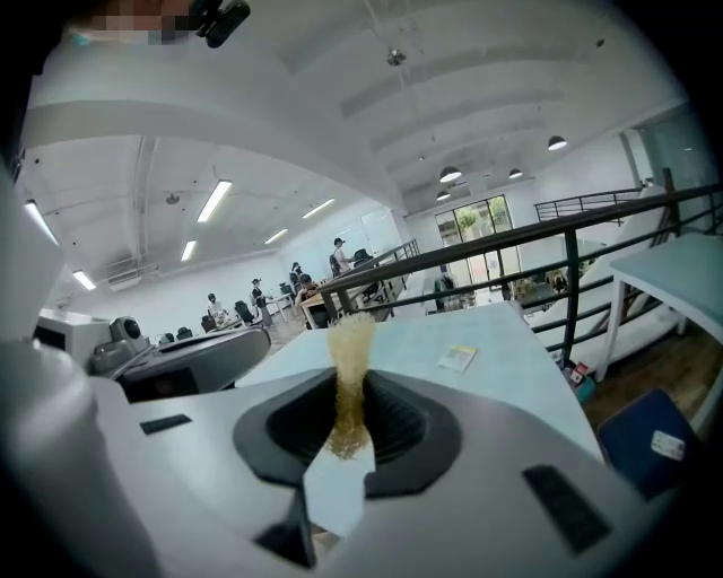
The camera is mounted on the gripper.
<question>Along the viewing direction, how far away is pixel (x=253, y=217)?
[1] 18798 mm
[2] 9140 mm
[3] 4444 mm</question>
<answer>[3]</answer>
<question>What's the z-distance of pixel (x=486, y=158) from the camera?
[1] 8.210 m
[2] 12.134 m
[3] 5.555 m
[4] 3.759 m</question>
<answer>[4]</answer>
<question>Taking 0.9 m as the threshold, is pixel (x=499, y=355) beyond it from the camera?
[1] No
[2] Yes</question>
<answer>[1]</answer>
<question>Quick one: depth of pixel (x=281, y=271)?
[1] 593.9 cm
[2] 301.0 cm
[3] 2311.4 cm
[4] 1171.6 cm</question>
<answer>[1]</answer>
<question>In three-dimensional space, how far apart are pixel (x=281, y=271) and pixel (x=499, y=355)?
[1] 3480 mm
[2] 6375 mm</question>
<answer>[2]</answer>
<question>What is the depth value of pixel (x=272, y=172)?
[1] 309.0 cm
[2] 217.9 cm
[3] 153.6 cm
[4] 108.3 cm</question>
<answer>[1]</answer>
